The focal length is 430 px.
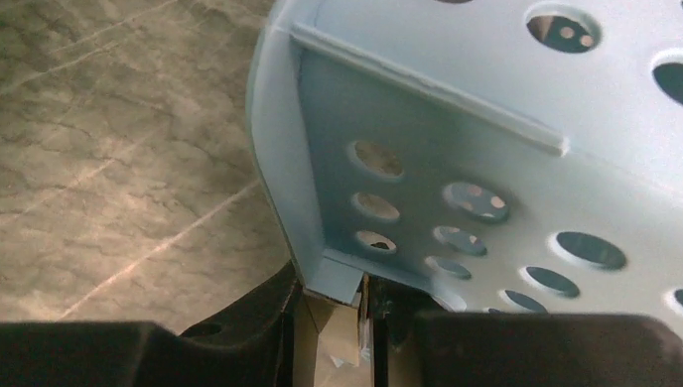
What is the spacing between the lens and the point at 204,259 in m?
0.194

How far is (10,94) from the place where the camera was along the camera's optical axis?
0.450 feet

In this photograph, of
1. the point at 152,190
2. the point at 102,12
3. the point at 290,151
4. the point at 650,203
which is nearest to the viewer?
the point at 650,203

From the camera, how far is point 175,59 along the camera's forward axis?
6.50 inches

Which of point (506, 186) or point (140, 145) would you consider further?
point (140, 145)

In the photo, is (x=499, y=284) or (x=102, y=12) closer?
(x=499, y=284)

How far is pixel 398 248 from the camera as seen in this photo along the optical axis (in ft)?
0.339

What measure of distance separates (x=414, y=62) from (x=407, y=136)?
0.013m

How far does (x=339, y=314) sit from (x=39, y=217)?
0.365 ft

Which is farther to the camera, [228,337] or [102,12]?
[102,12]

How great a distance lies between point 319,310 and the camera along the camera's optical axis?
0.110 m

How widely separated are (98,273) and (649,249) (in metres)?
0.175

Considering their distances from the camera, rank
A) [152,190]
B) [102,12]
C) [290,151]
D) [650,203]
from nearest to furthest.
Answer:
[650,203] → [290,151] → [102,12] → [152,190]

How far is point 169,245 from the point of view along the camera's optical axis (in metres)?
0.182

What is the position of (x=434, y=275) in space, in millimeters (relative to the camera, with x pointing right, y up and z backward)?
(23, -20, -105)

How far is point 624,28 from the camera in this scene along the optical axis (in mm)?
69

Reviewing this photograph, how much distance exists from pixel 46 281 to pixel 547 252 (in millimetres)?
164

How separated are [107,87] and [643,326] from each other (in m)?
0.166

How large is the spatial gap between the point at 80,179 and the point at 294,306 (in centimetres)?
10.9

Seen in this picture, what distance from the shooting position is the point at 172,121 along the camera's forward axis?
0.170m

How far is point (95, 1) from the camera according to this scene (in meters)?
0.145

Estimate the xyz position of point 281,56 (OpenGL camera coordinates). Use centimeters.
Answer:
(-0.9, 2.2, -6.9)

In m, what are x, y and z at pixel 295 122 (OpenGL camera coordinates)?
(-0.008, 0.013, -0.081)
